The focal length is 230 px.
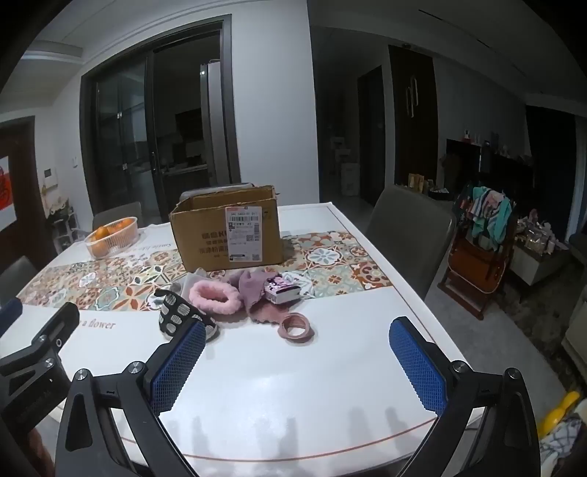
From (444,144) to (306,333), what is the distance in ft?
10.168

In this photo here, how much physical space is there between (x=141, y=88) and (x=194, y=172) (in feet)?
6.720

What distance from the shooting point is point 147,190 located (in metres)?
1.612

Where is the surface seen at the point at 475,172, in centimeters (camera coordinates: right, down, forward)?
(247.9, -111.8, 226.8)

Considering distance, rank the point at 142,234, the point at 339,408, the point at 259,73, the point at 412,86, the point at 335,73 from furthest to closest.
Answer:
the point at 335,73
the point at 412,86
the point at 259,73
the point at 142,234
the point at 339,408

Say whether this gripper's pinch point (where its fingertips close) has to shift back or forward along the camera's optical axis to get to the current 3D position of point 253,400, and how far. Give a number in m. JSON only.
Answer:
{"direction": "forward", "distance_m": 0.097}

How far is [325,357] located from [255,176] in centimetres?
152.6

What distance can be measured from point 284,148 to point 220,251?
1290 millimetres

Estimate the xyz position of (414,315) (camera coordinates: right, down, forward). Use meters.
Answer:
(0.194, 0.103, 0.329)

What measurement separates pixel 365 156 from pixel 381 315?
11.266 ft

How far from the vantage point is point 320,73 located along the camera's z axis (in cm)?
294.5

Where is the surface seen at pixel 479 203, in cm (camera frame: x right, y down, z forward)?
(103.7, -28.2, 95.4)

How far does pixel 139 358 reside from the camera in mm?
265

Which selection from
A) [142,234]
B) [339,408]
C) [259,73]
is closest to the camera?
[339,408]

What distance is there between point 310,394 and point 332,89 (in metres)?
4.250

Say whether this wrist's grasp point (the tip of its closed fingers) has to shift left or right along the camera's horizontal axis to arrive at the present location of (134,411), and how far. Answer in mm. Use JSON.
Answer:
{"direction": "left", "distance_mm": 49}

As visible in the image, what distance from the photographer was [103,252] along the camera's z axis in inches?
23.26

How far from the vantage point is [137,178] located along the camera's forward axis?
1.541 metres

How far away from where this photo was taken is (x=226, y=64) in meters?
1.154

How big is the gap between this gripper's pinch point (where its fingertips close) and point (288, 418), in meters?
0.168

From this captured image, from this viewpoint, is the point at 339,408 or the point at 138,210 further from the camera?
the point at 138,210

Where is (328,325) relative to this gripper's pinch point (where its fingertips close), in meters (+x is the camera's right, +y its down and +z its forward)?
(0.048, 0.075, 0.204)

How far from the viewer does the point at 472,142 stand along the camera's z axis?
212.3 centimetres

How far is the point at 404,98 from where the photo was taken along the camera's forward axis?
6.380ft

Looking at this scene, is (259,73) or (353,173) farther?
(353,173)

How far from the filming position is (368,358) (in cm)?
27.2

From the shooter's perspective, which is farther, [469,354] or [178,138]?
[178,138]
